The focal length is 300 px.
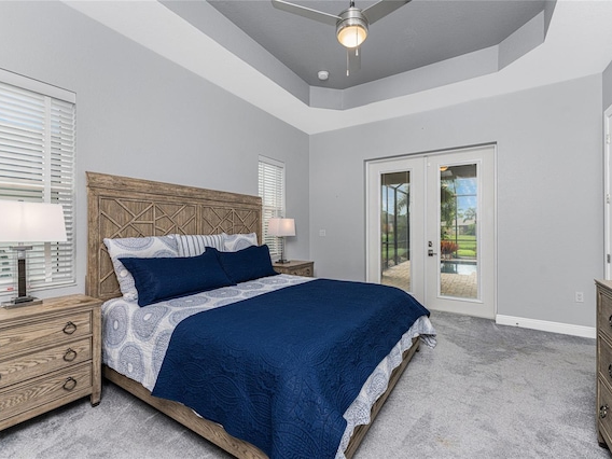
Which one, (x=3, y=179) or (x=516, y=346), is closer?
(x=3, y=179)

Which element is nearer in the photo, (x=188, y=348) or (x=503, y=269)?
(x=188, y=348)

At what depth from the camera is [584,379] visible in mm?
2265

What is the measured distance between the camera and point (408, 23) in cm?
298

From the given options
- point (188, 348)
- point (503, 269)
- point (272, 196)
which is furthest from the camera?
point (272, 196)

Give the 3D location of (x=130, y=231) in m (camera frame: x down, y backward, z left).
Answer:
(0.01, -2.76, 1.58)

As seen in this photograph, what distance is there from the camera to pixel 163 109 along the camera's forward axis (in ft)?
9.95

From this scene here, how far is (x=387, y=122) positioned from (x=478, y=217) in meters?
1.94

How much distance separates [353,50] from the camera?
2.36 meters

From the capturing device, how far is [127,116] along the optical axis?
9.04 feet

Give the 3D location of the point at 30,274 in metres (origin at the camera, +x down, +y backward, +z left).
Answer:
(0.32, -2.22, 1.98)

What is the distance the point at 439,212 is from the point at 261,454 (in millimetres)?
3760

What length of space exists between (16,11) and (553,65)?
468 cm

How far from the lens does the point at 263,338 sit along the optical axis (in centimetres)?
151

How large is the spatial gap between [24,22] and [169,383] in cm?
265

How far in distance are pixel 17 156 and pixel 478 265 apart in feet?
15.9

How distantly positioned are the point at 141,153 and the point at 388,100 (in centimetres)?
308

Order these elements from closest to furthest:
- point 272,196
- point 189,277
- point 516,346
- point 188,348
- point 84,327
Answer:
point 188,348 < point 84,327 < point 189,277 < point 516,346 < point 272,196

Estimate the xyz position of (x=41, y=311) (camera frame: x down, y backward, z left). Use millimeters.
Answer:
(487, -1820, 1560)

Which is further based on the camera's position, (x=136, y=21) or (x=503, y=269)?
(x=503, y=269)

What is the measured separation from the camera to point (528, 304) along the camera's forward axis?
350 centimetres

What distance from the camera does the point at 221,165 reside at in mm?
3681

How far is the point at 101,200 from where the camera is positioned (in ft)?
8.43
